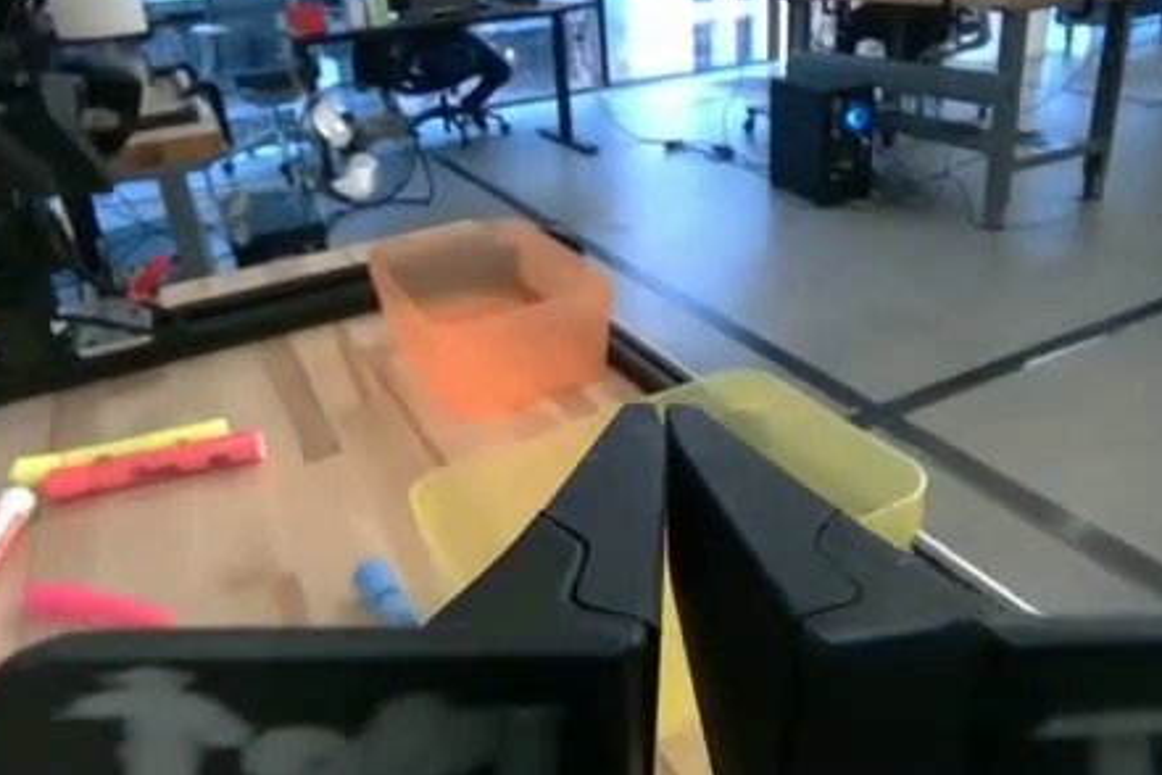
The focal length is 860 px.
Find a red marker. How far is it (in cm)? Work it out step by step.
Location: (127, 470)
Edge pixels: (40, 488), (263, 445)
Size in pixels = sqrt((263 - 40)^2 + (488 - 445)^2) = 227 px
Real size: about 12.2 cm
Depth = focal length * real size / size in pixels = 860 * 12.2 / 227 = 46.2 cm
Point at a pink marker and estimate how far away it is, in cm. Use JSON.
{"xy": [61, 602], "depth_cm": 39.6}
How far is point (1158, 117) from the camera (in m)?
4.259
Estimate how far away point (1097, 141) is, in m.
3.219
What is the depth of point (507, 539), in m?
0.395
